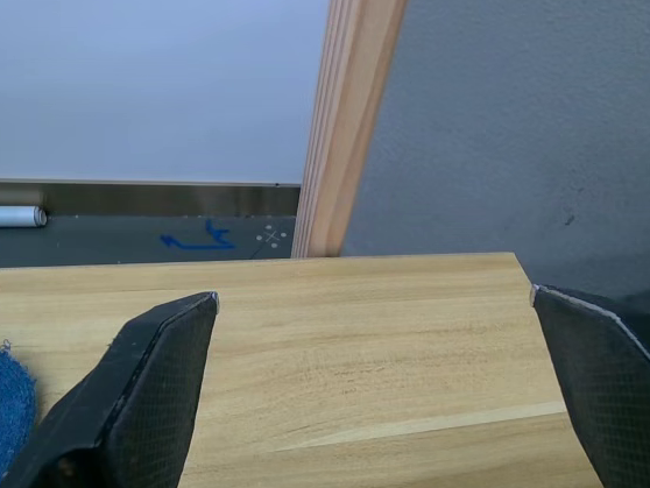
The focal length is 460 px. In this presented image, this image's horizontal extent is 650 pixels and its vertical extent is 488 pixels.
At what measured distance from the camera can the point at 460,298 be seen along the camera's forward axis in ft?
0.86

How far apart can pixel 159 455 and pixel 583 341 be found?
0.08m

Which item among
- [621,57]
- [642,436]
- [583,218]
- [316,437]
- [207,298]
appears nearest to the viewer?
[642,436]

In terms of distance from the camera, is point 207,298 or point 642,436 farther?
point 207,298

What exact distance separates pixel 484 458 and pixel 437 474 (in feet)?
0.08

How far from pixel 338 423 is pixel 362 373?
0.03 meters

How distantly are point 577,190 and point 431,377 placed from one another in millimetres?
469

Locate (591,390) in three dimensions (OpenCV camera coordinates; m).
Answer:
(0.047, 0.026, 0.078)

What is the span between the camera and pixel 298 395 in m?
0.20

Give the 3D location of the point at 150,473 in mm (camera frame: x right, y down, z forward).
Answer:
(-27, 35, 69)

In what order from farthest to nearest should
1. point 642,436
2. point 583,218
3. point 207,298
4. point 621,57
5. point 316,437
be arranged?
point 583,218 > point 621,57 > point 316,437 > point 207,298 > point 642,436

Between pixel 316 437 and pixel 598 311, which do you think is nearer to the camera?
pixel 598 311

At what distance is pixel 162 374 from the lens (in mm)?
72

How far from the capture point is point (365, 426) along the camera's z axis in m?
0.20

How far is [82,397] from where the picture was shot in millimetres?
63

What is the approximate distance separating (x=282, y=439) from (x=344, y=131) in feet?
0.59

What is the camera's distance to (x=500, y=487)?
7.73 inches

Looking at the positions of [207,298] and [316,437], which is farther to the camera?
[316,437]

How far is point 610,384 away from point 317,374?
151 mm

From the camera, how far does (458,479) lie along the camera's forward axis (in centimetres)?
19.5

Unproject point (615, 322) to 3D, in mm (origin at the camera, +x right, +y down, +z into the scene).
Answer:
(49, 13, 75)

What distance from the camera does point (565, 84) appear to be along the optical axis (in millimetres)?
434

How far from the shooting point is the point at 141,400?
2.58 inches
